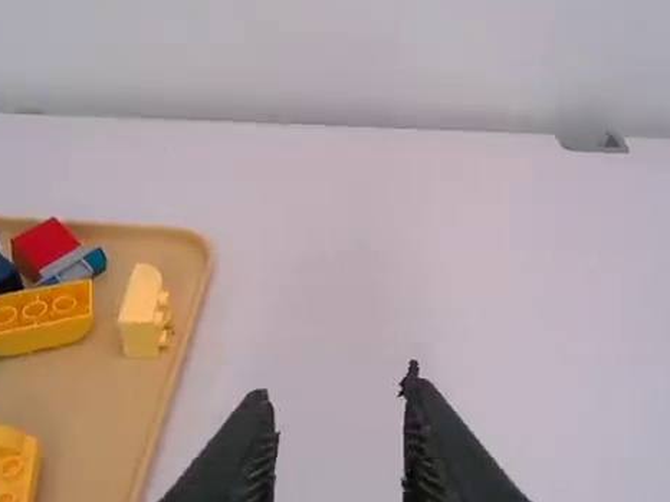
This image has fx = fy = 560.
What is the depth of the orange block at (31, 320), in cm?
34.5
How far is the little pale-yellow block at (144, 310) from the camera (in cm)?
33.4
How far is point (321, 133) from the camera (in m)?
0.548
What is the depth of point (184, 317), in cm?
35.4
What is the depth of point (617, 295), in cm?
38.9
